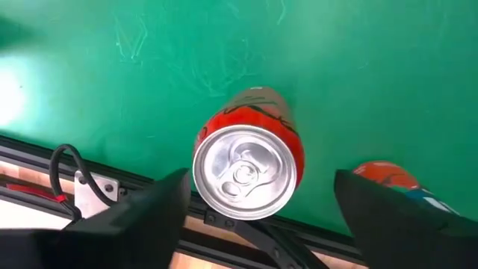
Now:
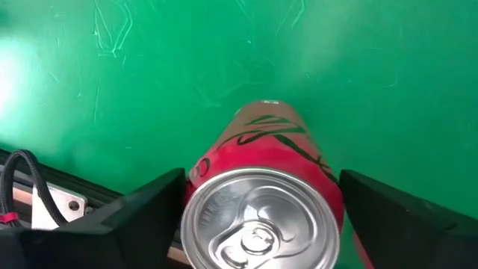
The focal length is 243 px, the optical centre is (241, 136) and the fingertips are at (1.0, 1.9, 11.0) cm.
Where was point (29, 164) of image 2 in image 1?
[73, 154]
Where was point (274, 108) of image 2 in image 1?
[258, 92]
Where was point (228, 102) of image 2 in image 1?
[230, 91]
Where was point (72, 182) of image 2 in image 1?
[105, 170]
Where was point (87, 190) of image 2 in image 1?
[118, 175]
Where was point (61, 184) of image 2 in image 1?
[97, 172]
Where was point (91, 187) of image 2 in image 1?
[121, 173]
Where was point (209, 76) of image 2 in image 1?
[213, 71]
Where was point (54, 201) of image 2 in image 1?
[96, 183]
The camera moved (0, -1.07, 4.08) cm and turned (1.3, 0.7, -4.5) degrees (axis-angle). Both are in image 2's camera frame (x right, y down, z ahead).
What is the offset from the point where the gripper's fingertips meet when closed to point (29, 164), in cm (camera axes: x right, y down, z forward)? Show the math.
Same point in image 1: (73, 154)
Lens distortion: small
With the camera's turn undone = (73, 154) rotated by (-1.3, -0.7, 4.5) degrees = (67, 146)
Disparity in x = 67 - 29 = 38 px
Pixels from centre = 67 - 241 = -174 px
Depth = (focal length * move right - pixels from centre * move ahead) / disparity = (243 * 0 - (-174) * 4.08) / 38 = (0 - (-709.92)) / 38 = 709.92 / 38 = 18.7 cm
Right of the camera ~ -16.6 cm
Down from the camera ~ 2.1 cm
From the fingertips = (right, down, depth) - fingertips = (-16.6, 2.1, 18.7) - (1.0, 1.9, 11.0) = (-17.6, 0.2, 7.7) cm
Between the fingers? no
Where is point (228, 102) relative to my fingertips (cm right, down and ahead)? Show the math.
Same point in image 1: (230, 91)
Lens distortion: small
With the camera's turn undone = (230, 91) rotated by (-1.3, -0.7, 4.5) degrees = (230, 96)
Disparity in y = 96 - 102 = -6 px, too small to triangulate
Estimated depth ~ 19.0 cm
Right of the camera = (x - centre x) * depth / focal length = (228 - 241) * 19.0 / 243 = -1.0 cm
Down from the camera = (y - centre y) * depth / focal length = (102 - 136) * 19.0 / 243 = -2.7 cm
From the fingertips = (right, down, depth) - fingertips = (-1.0, -2.7, 19.0) - (1.0, 1.9, 11.0) = (-2.0, -4.6, 8.0) cm
Between the fingers? no
